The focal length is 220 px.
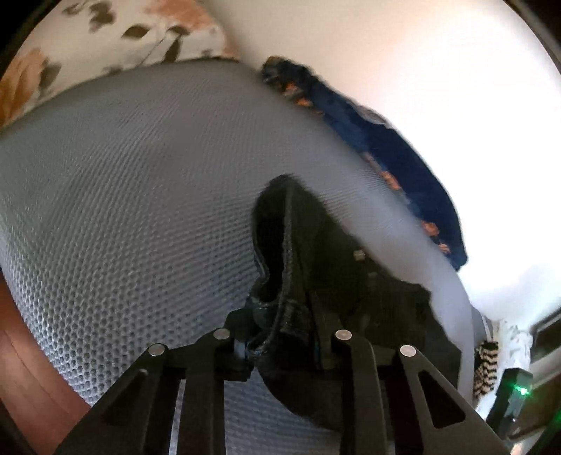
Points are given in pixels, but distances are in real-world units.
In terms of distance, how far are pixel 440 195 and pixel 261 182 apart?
46.4 cm

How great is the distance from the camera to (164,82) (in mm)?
253

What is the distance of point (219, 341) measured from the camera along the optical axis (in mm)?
75

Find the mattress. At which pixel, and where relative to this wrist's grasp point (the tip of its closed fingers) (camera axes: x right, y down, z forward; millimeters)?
(140,196), offset (-123, -73, 31)

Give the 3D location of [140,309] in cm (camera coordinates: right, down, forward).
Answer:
(-9.8, 5.0, 12.5)

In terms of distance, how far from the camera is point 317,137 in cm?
39.7

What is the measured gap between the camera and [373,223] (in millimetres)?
354

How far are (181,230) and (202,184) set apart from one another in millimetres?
59

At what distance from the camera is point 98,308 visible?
0.350ft

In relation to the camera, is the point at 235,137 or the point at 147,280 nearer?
the point at 147,280

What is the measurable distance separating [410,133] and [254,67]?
0.453 m

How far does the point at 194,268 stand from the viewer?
0.531 ft

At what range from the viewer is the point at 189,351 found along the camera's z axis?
0.232ft

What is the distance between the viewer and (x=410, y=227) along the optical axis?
0.445 meters

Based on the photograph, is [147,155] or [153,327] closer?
[153,327]

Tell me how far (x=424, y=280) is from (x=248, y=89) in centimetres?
54.4

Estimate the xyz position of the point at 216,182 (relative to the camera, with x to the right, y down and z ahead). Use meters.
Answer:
(-0.066, -0.059, 0.214)

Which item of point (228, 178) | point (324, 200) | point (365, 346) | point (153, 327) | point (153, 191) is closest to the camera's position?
point (365, 346)

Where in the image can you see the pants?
(308,252)
